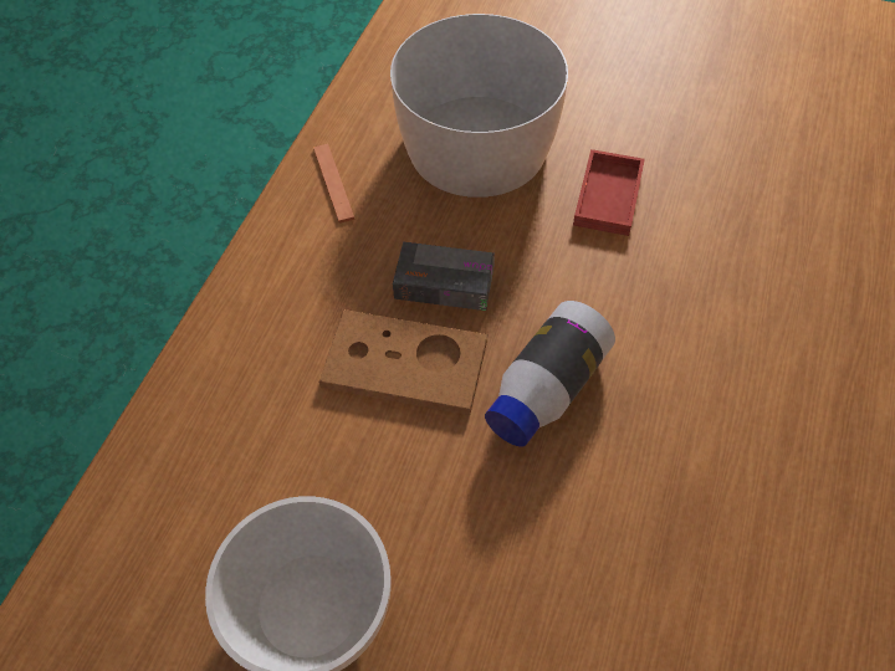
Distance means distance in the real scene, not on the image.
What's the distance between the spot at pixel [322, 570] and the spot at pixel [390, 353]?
146 mm
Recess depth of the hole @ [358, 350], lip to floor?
4 mm
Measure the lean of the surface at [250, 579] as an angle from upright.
37 degrees
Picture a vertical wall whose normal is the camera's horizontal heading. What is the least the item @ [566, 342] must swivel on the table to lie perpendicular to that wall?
38 degrees
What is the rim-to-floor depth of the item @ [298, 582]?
39 mm
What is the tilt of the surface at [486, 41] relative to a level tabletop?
86 degrees
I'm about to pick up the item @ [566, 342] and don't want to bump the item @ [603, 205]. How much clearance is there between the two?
90 mm
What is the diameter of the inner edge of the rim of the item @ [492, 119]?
121 mm
